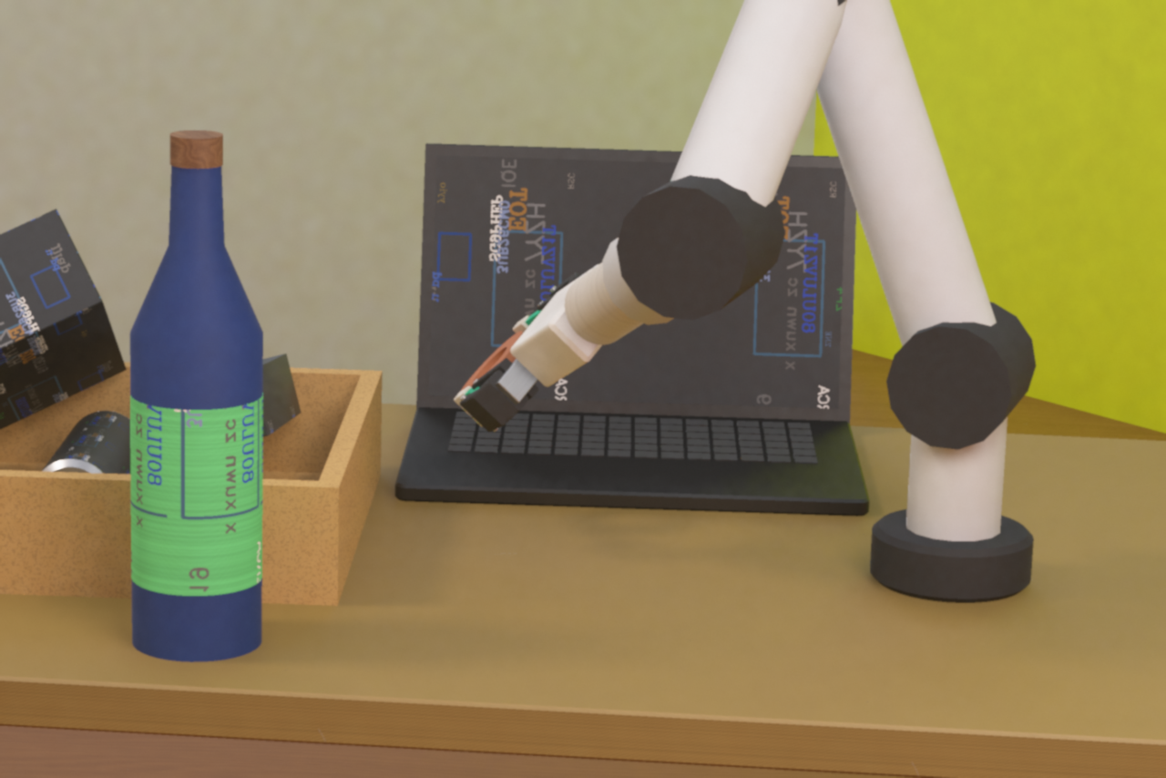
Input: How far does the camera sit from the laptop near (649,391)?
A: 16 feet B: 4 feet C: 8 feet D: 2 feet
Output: C
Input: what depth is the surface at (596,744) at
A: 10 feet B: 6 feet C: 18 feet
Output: B
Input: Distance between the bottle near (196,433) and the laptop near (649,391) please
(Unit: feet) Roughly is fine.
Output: 2 feet.
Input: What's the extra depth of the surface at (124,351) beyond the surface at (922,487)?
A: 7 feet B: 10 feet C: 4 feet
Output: B
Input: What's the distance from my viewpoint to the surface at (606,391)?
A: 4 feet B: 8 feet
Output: B
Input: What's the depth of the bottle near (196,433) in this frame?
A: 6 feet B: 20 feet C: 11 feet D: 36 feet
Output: A
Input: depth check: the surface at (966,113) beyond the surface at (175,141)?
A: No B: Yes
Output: B
